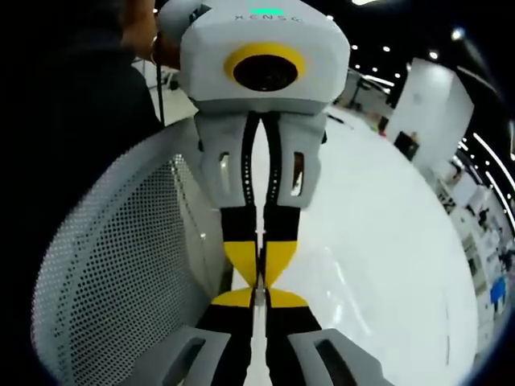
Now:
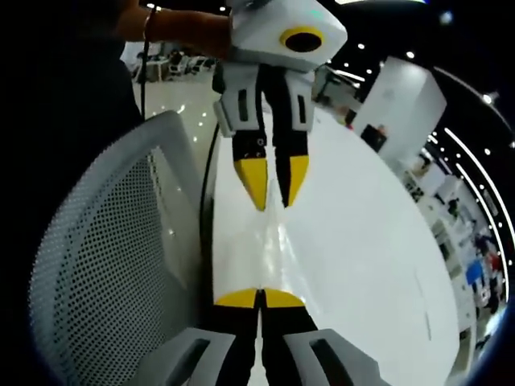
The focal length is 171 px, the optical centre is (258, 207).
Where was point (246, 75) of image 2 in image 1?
moved
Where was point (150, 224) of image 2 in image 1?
[166, 233]
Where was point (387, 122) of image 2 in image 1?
[418, 129]
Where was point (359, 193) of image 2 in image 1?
[391, 205]
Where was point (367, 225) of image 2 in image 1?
[398, 241]
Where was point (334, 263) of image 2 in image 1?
[359, 282]
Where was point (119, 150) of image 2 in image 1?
[132, 160]
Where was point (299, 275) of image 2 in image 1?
[321, 294]
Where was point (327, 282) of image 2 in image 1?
[350, 303]
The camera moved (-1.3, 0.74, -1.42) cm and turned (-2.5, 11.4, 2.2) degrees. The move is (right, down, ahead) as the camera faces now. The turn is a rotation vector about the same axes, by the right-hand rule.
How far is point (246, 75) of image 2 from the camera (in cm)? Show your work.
Same point in image 1: it moved, so can't triangulate
Depth by eye: about 10.0 cm
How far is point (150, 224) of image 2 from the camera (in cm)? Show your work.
Same point in image 1: (166, 233)
Lens distortion: too large to triangulate
Depth by eye: about 16.1 cm
